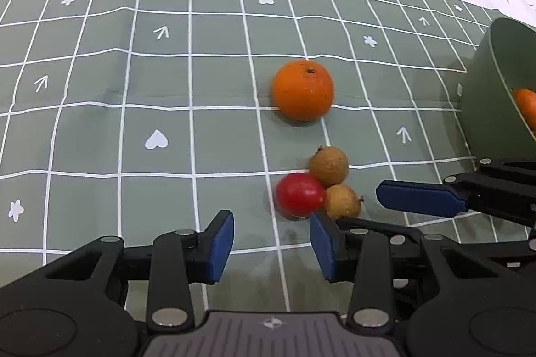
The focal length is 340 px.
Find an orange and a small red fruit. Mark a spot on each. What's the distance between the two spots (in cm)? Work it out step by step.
Orange: pixel (301, 89), depth ≈ 22.7 cm
Small red fruit: pixel (299, 193), depth ≈ 19.9 cm
Gap in the image plane ≈ 6.5 cm
Depth gap = 22.7 - 19.9 = 2.8 cm
Straight-line distance = √(gap in the image plane² + depth gap²) = √(6.5² + 2.8²) = 7.1 cm
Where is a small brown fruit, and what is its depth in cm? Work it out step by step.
Location: (330, 164)
Edges: (314, 154), (345, 178)
Size in pixels = √((345 - 314)² + (178 - 154)²) = 39 px
True size ≈ 2.5 cm
Distance from the camera = focal length × true size / size in pixels = 340 × 2.5 / 39 = 21.8 cm
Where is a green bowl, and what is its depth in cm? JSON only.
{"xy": [513, 56], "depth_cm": 30.3}
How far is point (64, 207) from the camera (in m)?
0.18
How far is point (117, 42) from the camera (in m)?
0.25
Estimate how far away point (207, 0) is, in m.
0.29
